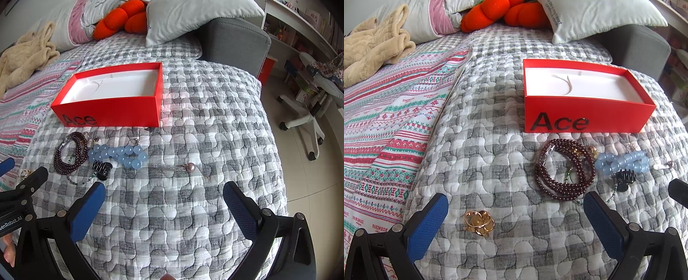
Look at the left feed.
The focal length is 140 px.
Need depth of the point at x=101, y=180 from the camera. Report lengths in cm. 15.8
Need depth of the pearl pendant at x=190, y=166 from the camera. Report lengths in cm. 16.5
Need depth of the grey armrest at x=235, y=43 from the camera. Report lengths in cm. 29.3
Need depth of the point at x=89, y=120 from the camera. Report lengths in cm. 19.2
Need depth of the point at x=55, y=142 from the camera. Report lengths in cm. 18.6
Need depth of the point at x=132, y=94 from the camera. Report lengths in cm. 18.8
